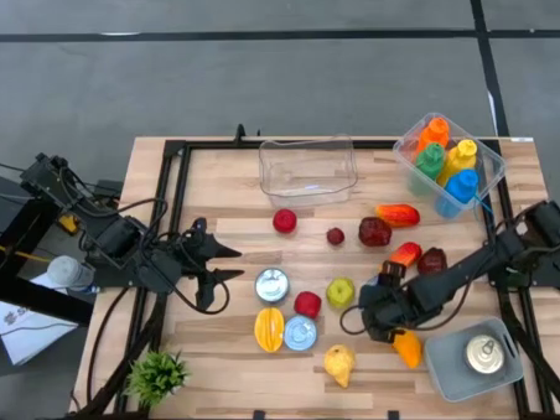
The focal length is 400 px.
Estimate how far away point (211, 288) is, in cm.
72.6
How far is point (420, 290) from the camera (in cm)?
73.8
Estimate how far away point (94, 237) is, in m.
0.667
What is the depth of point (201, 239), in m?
0.709
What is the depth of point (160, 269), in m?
0.640
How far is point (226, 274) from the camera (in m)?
0.775
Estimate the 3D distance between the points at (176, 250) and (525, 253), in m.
0.613
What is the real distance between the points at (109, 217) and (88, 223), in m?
0.037
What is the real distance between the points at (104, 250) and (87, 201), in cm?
10.6
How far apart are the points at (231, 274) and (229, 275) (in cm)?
0.4
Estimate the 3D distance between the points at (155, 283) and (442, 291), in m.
0.495
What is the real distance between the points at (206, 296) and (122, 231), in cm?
18.4
